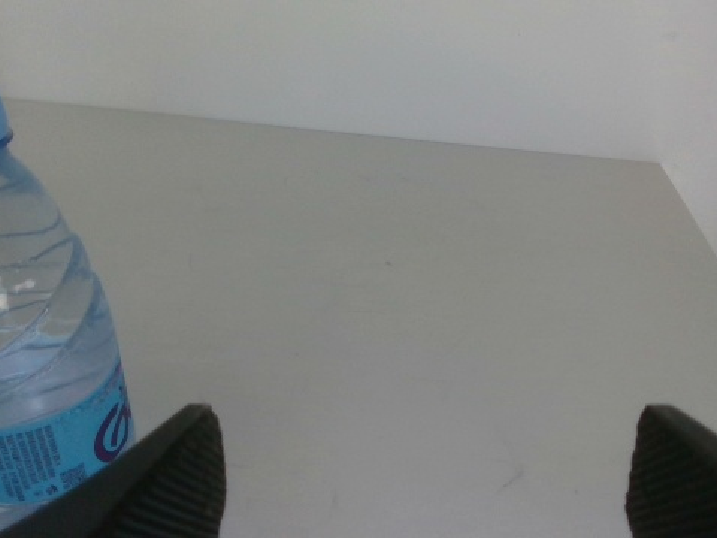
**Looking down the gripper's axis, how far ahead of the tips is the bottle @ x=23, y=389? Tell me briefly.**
Approx. 8.4 cm.

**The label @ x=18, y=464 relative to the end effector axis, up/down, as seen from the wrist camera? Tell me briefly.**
It's 6.6 cm down.

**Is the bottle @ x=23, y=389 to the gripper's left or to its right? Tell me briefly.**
I'm going with left.

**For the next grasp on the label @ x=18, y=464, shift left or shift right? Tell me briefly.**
I'd say left.

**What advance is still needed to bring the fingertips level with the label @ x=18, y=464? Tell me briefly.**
8.6 cm along the approach axis.

